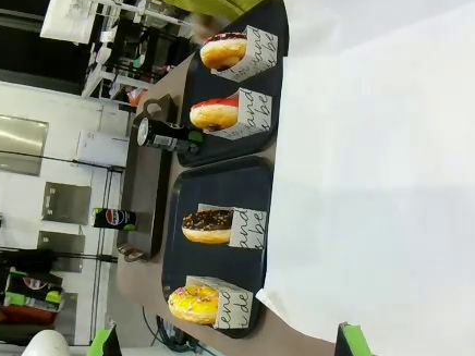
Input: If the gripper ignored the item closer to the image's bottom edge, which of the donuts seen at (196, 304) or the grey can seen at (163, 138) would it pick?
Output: the grey can
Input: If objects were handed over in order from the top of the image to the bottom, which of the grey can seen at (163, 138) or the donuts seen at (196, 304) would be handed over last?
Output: the donuts
